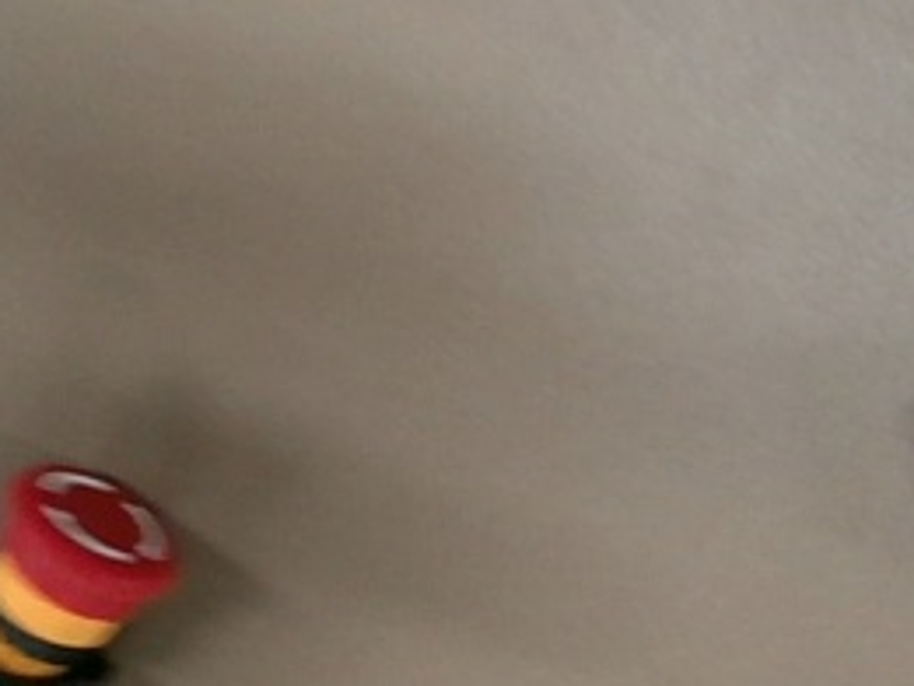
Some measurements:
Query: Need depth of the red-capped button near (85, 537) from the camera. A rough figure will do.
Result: 0.27 meters.
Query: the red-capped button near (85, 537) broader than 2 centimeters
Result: Yes.
